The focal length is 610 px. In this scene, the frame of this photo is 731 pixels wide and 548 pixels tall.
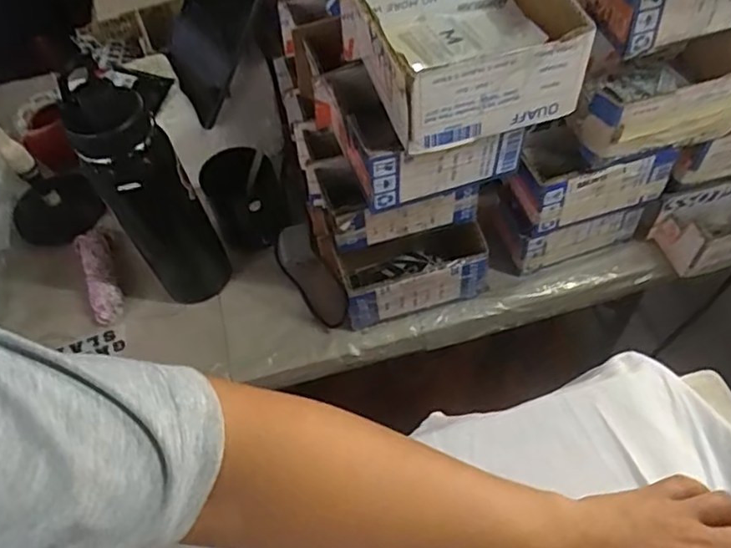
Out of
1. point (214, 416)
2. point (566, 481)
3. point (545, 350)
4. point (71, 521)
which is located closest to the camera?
point (71, 521)

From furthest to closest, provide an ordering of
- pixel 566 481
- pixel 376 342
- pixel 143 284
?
1. pixel 143 284
2. pixel 376 342
3. pixel 566 481

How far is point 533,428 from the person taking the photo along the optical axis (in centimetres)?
46.6

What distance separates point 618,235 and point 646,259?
4.7 cm

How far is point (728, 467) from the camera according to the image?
0.44 meters

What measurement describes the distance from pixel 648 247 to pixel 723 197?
9.8 centimetres

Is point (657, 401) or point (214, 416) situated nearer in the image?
point (214, 416)

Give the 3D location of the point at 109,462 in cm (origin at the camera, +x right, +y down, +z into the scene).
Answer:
(-10.8, 8.0, 26.6)

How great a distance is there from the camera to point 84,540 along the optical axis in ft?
0.87

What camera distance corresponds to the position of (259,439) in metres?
0.31

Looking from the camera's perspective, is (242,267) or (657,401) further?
(242,267)

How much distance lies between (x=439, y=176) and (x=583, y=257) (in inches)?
10.32

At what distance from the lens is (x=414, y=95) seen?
0.44 m

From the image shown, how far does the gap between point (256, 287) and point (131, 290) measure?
162 mm

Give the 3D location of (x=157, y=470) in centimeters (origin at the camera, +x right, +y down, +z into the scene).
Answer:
(-9.3, 8.9, 28.2)

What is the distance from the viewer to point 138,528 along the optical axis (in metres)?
0.28

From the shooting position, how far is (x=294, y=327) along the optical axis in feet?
2.30

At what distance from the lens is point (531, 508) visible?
357mm

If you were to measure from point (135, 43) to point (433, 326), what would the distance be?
2.146 feet

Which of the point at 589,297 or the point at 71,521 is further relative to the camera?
the point at 589,297

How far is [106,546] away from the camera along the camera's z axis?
0.905ft

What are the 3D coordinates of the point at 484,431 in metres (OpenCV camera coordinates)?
(0.093, 0.123, 0.471)

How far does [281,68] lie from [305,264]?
0.779ft
